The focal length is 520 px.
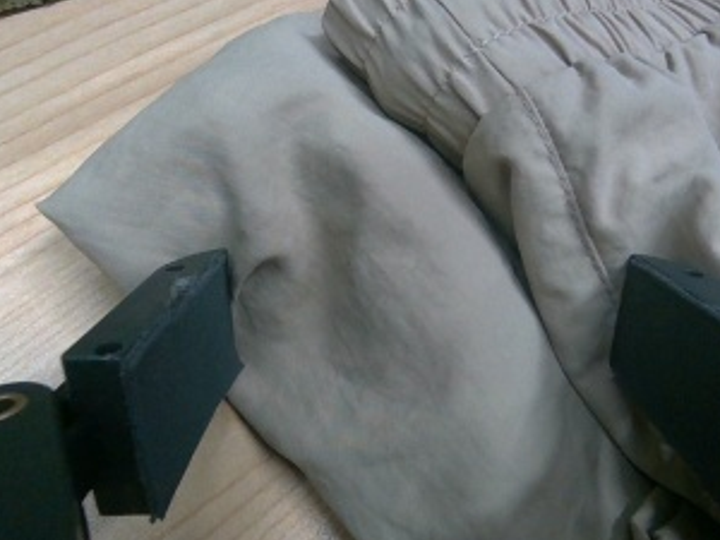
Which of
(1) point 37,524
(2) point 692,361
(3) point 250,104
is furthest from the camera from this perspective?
(3) point 250,104

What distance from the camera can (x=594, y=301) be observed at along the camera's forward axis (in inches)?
3.52

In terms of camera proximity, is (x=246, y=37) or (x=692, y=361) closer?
(x=692, y=361)

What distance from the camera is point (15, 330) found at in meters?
0.099

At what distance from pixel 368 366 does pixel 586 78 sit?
0.219 ft

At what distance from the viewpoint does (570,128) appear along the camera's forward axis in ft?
0.299

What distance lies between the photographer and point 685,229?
0.090 m

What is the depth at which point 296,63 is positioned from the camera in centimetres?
10.1

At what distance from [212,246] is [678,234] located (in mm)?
82

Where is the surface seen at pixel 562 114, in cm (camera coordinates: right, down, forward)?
(3.6, -2.8, 9.2)

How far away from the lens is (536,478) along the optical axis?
3.25 inches

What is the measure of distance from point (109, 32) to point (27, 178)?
0.049 metres

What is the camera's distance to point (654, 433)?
0.085 meters

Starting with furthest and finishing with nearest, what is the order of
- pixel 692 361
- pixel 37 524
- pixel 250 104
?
pixel 250 104, pixel 692 361, pixel 37 524

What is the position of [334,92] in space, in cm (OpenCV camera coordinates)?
(-0.5, -3.3, 9.8)

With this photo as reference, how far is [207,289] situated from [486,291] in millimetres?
45

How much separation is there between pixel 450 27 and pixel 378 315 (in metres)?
0.055

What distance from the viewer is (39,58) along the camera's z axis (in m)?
0.130

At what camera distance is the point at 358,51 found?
0.101 metres

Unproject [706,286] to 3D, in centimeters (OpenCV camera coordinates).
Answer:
(5.2, 0.3, 7.7)

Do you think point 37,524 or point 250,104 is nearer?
point 37,524

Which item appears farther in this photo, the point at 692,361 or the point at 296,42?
the point at 296,42

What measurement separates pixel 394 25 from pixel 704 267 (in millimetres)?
70
